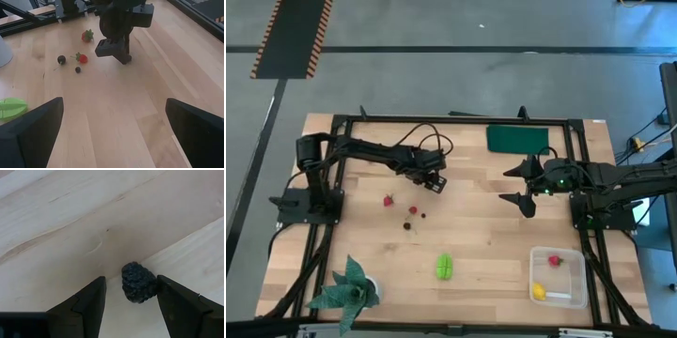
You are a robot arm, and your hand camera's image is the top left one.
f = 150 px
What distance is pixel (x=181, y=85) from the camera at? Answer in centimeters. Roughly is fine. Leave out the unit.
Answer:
34
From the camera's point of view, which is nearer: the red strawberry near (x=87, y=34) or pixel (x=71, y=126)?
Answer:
pixel (x=71, y=126)
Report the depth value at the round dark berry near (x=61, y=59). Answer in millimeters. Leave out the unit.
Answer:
420
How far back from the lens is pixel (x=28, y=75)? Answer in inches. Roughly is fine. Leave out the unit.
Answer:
16
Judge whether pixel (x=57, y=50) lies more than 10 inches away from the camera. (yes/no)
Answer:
Yes.
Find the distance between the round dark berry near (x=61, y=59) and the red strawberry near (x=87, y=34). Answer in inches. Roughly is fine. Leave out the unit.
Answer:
5
